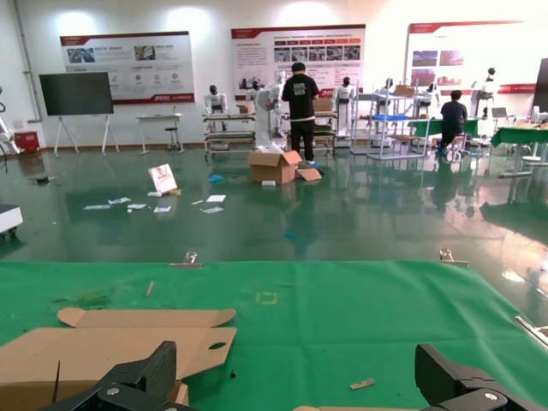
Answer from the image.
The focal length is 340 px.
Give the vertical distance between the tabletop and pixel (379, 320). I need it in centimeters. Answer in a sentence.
Pixel (379, 320) is 0.0 centimeters above the tabletop.

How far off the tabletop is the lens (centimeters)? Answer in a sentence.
The camera is 34.4 centimeters above the tabletop.

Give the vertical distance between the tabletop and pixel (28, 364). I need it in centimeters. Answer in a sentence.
Pixel (28, 364) is 3.7 centimeters above the tabletop.

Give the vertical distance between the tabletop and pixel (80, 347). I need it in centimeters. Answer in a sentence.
Relative to the tabletop, the height of pixel (80, 347) is 2.1 centimeters.

